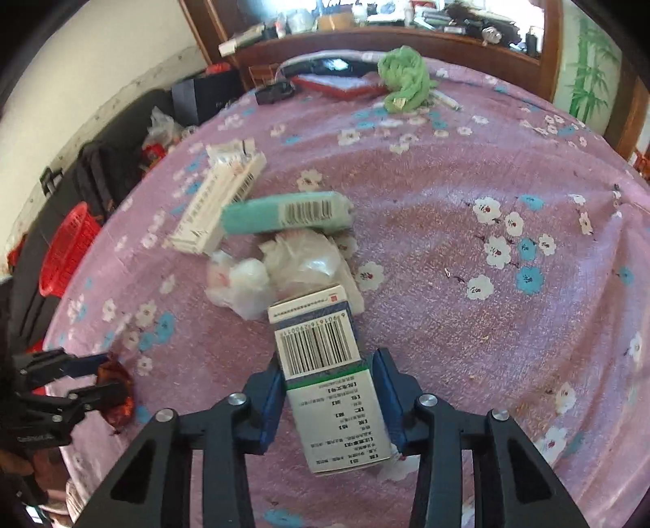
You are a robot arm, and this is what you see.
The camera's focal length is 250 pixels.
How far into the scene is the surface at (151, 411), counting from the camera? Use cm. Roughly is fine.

approximately 14 centimetres

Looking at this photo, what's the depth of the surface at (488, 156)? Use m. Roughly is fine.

approximately 0.19 metres

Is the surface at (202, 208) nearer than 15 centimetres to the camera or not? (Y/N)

N

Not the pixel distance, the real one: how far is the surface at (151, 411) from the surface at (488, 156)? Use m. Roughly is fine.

approximately 0.38 metres

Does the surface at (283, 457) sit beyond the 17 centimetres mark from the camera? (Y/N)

N

